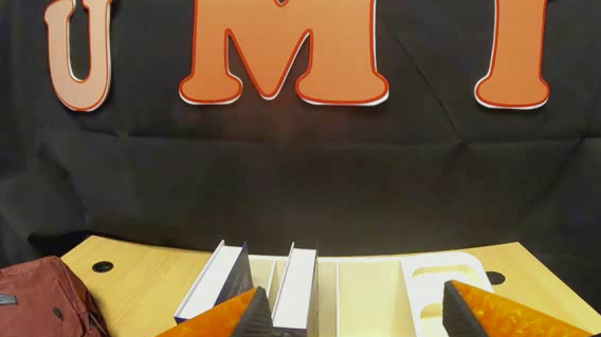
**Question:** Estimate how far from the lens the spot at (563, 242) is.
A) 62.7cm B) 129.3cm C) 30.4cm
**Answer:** A

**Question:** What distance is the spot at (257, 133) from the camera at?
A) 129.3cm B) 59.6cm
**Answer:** B

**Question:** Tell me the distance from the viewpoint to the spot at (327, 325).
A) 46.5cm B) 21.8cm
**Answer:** A

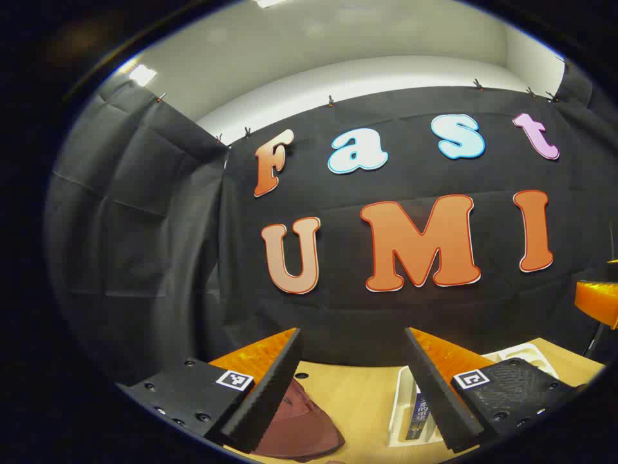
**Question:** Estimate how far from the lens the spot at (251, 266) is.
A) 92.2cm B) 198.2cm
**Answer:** A

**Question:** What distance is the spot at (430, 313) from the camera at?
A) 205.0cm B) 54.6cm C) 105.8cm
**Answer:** B

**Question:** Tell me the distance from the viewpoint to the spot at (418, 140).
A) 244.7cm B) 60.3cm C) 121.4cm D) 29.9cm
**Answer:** B

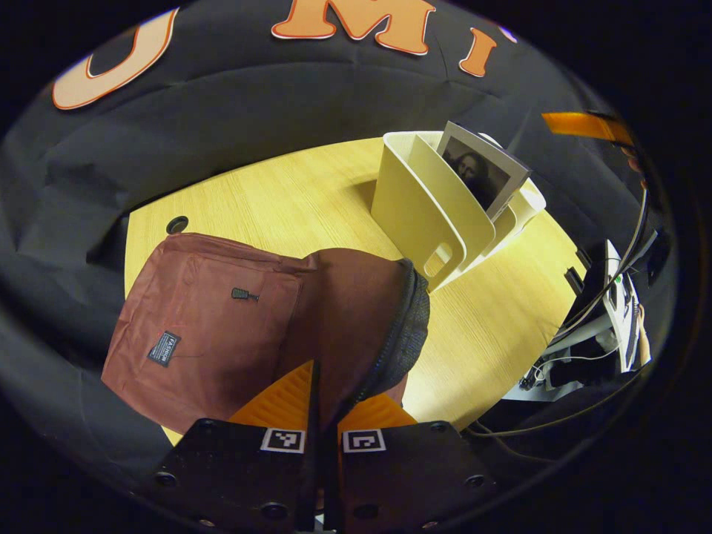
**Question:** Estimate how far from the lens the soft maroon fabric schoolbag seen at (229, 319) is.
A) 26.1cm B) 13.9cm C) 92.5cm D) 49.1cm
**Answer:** A

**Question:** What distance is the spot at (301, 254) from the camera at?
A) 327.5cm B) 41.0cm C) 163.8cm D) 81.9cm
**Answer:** B

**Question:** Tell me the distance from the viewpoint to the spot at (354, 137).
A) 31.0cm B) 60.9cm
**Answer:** B

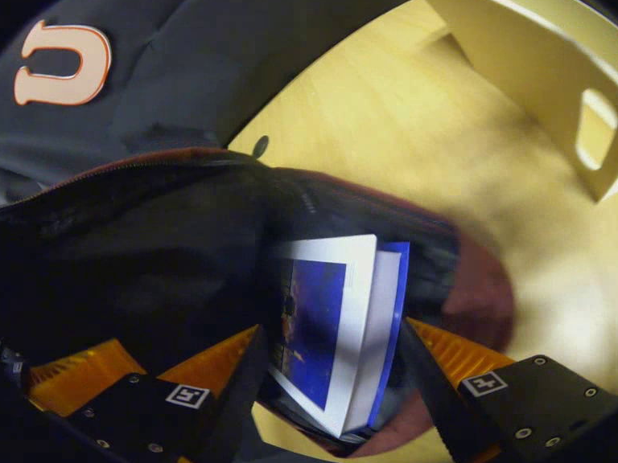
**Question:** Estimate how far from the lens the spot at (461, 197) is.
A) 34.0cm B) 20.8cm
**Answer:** B

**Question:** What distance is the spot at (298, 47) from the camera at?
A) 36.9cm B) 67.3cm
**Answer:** A

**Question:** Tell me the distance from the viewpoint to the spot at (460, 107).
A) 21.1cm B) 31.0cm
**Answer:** A

